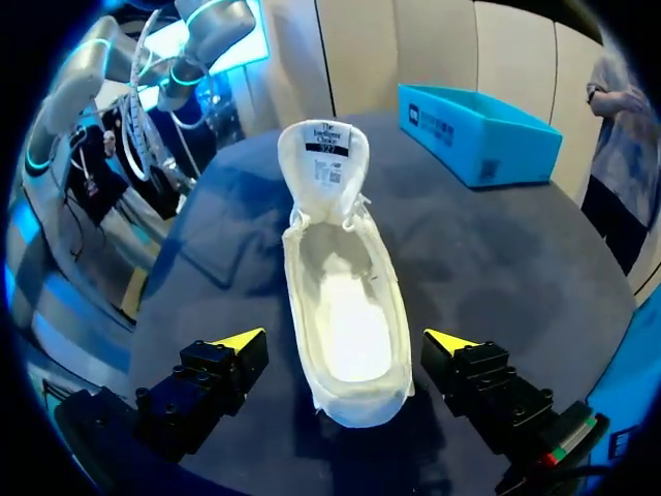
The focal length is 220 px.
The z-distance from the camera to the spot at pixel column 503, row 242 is 26 centimetres.
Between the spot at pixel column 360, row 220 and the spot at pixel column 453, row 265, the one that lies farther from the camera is the spot at pixel column 453, row 265.
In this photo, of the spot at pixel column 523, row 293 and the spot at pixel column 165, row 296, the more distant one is the spot at pixel column 165, row 296.
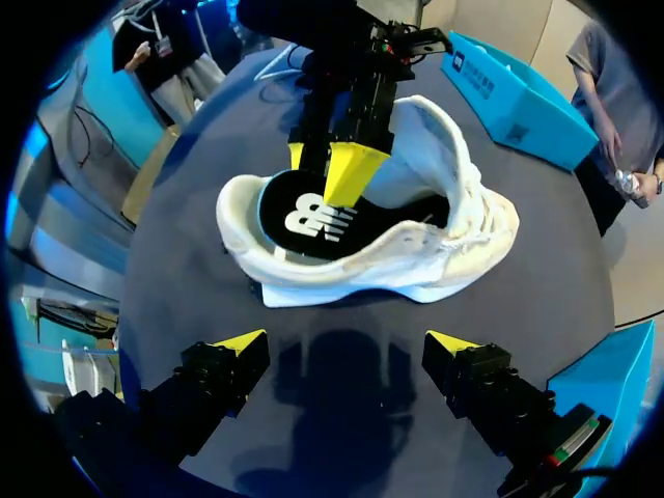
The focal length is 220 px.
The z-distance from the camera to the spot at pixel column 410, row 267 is 15 centimetres.
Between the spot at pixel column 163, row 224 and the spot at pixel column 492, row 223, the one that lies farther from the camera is the spot at pixel column 163, row 224.
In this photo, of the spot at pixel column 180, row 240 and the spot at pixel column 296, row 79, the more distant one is the spot at pixel column 296, row 79.
